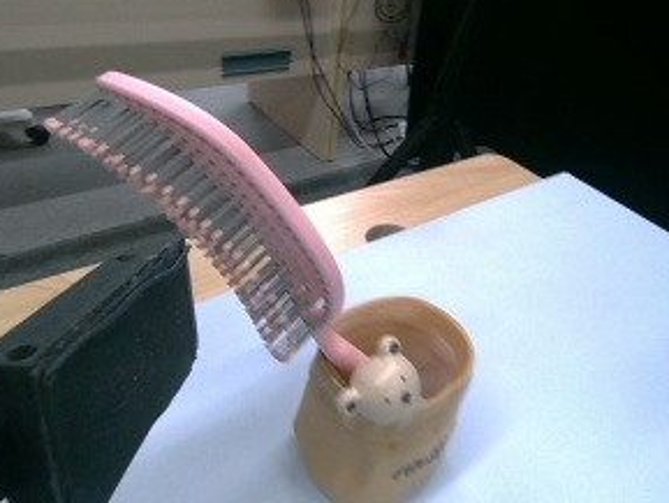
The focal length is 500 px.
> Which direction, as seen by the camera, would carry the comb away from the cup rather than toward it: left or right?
left
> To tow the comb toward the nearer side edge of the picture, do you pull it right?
no
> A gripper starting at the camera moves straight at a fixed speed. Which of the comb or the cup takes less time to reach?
the comb
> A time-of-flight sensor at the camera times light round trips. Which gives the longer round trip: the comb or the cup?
the cup
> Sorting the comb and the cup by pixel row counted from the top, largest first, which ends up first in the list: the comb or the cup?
the cup
